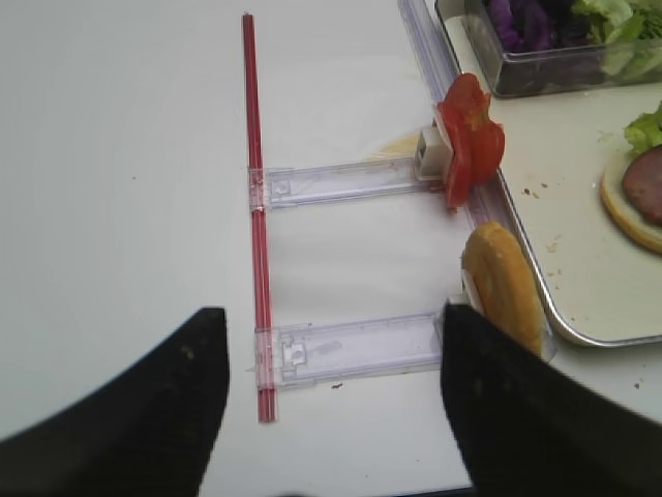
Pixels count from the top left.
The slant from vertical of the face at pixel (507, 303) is 5°.
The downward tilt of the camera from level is 60°.
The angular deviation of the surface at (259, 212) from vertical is 90°.
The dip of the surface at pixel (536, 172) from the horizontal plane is 0°.
